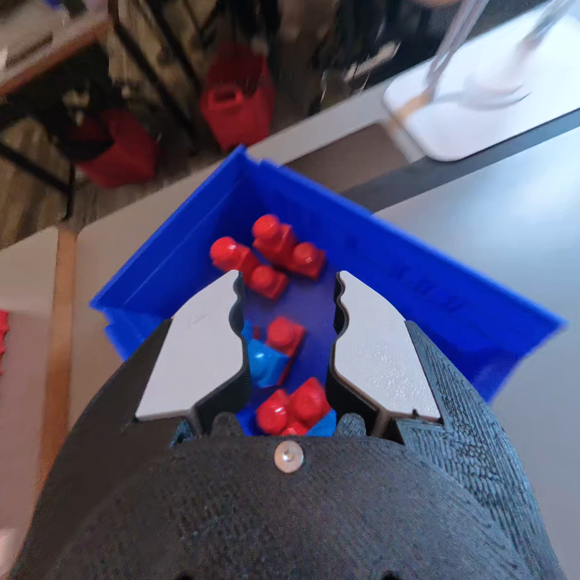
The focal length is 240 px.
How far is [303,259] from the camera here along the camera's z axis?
0.253 meters

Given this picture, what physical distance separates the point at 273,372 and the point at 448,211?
257 millimetres

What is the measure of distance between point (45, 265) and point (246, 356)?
0.478 meters

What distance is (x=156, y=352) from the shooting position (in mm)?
78

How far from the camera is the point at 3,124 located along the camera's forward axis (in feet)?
3.870

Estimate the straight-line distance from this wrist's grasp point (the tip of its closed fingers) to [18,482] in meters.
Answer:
0.397

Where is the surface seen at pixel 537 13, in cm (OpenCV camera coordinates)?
(33.2, -37.2, 32.7)

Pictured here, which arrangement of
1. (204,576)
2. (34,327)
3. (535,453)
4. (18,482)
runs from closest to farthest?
1. (204,576)
2. (535,453)
3. (18,482)
4. (34,327)

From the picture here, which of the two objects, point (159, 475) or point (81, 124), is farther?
point (81, 124)

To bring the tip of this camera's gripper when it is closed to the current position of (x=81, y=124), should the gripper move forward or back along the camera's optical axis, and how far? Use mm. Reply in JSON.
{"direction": "forward", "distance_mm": 1363}

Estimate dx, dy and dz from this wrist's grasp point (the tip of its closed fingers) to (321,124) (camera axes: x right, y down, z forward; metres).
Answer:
(0.048, -0.240, 0.220)

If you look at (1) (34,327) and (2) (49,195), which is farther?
(2) (49,195)

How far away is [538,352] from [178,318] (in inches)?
11.37

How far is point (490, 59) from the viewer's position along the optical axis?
1.030 feet

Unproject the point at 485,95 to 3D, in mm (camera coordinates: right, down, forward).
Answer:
(240, -238, 298)

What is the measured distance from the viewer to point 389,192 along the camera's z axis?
0.299 m

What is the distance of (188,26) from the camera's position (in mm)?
2056

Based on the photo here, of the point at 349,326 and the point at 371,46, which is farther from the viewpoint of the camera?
the point at 371,46

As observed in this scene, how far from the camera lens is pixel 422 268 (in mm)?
181

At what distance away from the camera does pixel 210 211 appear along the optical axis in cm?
25.9

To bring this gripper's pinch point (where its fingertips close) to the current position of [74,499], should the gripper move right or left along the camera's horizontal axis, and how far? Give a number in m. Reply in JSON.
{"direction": "left", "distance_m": 0.041}

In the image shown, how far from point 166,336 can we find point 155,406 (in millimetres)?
26

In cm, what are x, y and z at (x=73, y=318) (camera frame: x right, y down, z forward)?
(-32.3, 4.3, 36.3)

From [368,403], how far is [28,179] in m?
3.097

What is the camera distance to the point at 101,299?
229mm

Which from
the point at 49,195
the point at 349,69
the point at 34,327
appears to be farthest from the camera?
the point at 49,195

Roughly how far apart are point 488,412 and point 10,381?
19.72 inches
